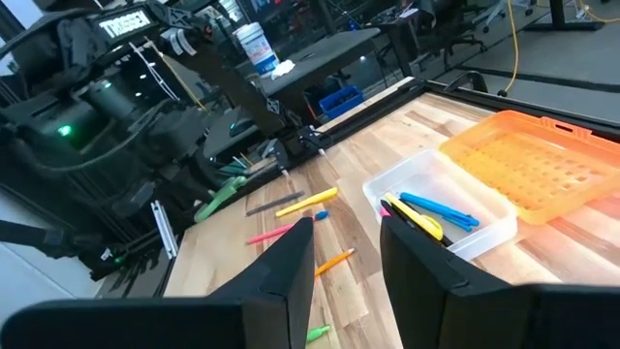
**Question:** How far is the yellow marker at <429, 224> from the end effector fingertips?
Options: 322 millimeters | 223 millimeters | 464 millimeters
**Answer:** 322 millimeters

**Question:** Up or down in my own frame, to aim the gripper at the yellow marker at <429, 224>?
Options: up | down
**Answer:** down

